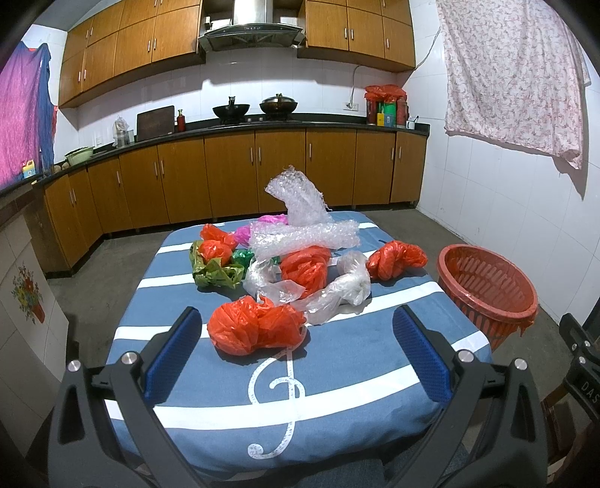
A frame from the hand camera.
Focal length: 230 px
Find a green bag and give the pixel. <216, 272>
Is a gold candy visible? nope
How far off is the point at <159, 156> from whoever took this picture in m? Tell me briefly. 1.388 m or so.
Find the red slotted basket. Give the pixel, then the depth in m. <488, 285>, 0.461 m
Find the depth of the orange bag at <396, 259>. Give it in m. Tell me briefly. About 0.360 m.
